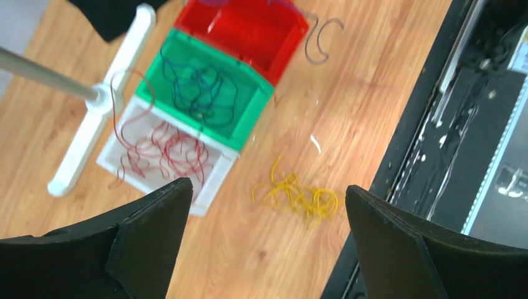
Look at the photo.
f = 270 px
[request] Hey, is the red plastic bin @ (255, 29) within 85cm of your fingertips right now?
[reply] Yes.
[request] How far past the fingertips, in the pointing direction, is the green plastic bin @ (224, 124)? Tell me briefly.
[reply] Approx. 25.6cm.
[request] Exercise: find the lateral displacement from the fingertips to the white plastic bin @ (160, 174). Tell me briefly.
[reply] I'd say 19.3cm to the left.
[request] Moving forward 10cm along where it's aimed, does the hand stay short of the white plastic bin @ (160, 174)?
[reply] Yes.
[request] How should I move, left or right, to get my gripper in line with the green plastic bin @ (224, 124)? Tell me briefly.
[reply] Left!
